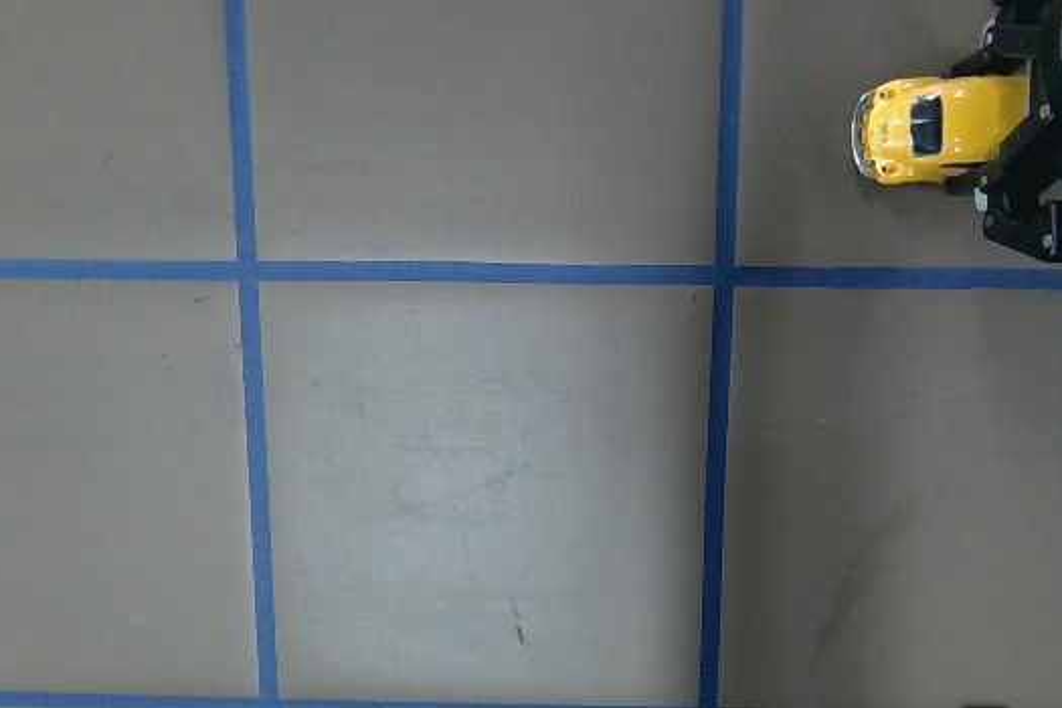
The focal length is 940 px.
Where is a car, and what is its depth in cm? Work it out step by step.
Location: (925, 128)
Edges: (939, 76), (942, 182)
Apparent span = sqrt((942 - 939)^2 + (182 - 76)^2) = 106 px
True span: about 4.8 cm
Depth = focal length * true span / apparent span = 940 * 4.8 / 106 = 42.6 cm
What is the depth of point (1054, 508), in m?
0.486
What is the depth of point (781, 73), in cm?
45.1
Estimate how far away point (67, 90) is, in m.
0.459
